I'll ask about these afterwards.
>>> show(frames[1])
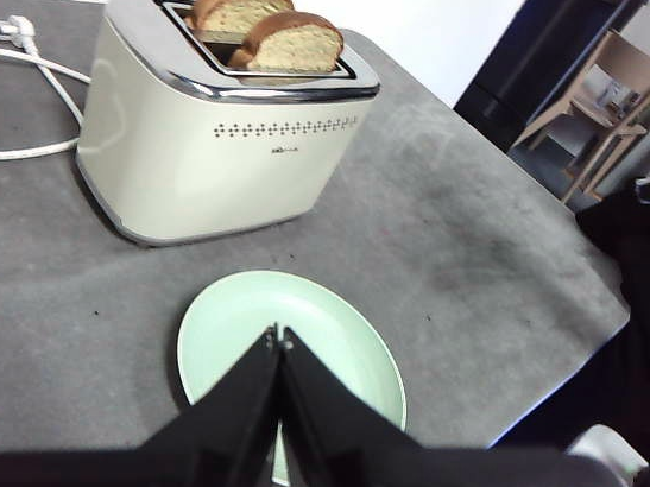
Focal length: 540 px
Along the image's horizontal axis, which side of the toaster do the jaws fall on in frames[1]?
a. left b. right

b

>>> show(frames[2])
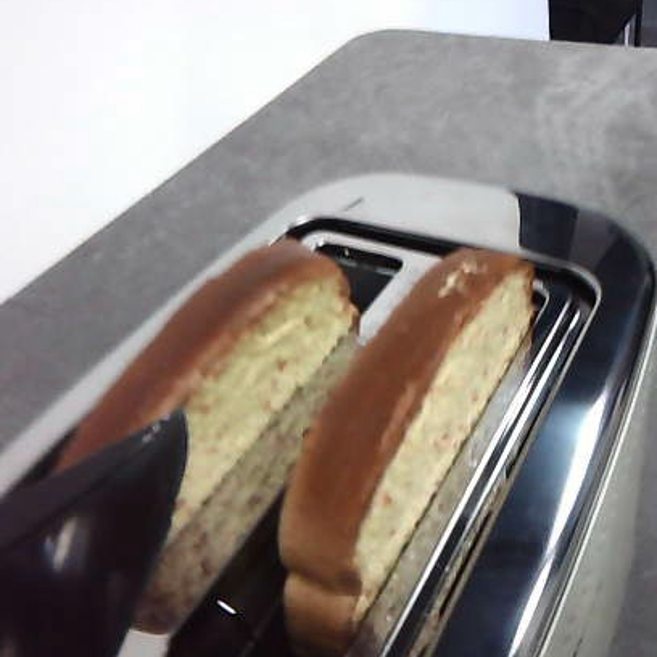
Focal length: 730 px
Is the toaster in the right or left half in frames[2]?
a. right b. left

a

